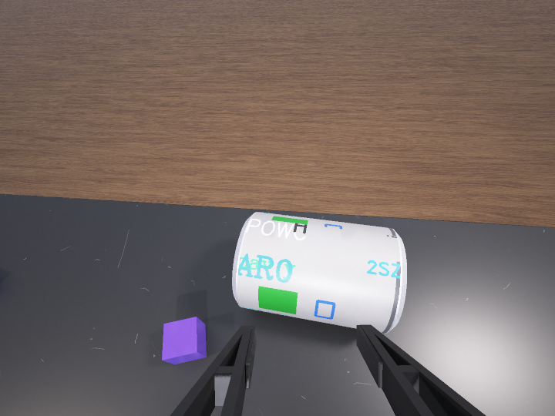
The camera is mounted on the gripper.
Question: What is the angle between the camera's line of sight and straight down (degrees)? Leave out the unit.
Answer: 36

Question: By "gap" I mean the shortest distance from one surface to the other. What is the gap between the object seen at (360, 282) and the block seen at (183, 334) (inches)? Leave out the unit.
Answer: 1.3

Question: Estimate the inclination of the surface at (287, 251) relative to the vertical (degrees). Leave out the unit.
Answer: 79

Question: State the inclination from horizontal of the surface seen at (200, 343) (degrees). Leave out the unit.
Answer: 90

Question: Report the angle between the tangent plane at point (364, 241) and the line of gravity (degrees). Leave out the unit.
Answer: 78

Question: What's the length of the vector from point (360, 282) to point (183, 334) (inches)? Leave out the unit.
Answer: 5.2

